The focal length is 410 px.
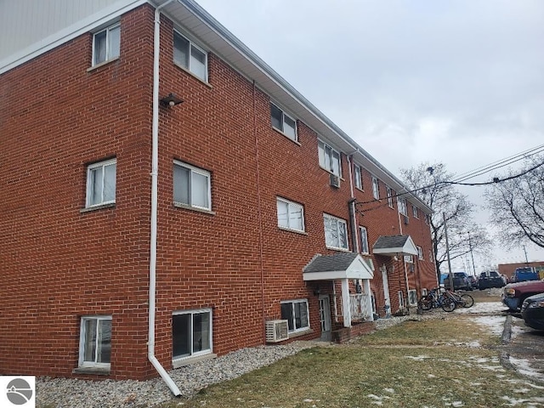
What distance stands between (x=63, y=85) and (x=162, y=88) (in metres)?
2.59

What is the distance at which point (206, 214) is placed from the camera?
867cm

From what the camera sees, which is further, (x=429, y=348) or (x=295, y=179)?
(x=295, y=179)

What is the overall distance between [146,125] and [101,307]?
340 centimetres

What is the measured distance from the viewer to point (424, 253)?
98.1 feet

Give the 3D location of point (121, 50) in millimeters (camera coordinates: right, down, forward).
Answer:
(-3073, -3125, 8258)

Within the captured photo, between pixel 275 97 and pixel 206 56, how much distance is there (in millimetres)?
3189

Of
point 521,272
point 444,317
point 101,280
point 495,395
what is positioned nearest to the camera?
point 495,395

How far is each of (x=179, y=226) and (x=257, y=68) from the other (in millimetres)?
5209

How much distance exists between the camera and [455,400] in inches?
208

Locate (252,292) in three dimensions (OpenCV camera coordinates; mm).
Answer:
(-480, 2133, 9734)

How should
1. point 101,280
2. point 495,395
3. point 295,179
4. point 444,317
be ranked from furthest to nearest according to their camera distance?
1. point 444,317
2. point 295,179
3. point 101,280
4. point 495,395

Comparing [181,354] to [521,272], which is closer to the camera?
[181,354]

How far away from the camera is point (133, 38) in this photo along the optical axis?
813cm

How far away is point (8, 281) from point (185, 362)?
14.6 feet

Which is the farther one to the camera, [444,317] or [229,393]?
[444,317]

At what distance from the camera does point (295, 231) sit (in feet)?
40.3

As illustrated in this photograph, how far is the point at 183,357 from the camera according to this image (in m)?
7.55

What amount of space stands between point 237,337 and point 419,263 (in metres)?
21.2

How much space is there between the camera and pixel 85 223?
308 inches

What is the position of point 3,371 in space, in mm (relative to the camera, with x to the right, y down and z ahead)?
(-5463, 3402, 8258)

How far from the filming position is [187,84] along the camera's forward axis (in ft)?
29.2

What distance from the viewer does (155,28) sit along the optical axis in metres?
8.18
